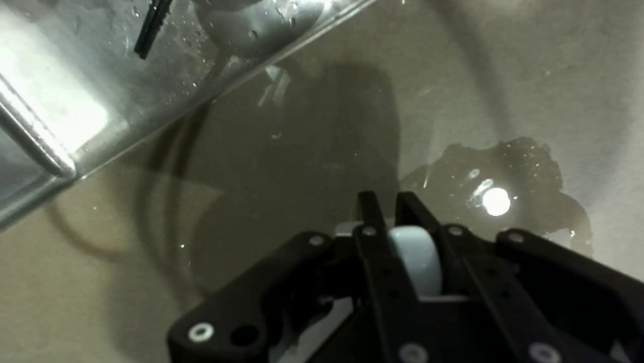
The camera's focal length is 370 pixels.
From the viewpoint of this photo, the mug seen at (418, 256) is 0.123 meters away.
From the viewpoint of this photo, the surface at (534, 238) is 0.119 meters away.
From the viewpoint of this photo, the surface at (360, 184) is 0.173 meters away.
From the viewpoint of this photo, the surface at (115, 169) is 0.164 meters away.
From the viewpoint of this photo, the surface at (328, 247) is 0.117 meters away.
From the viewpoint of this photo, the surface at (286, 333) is 0.106 meters away.
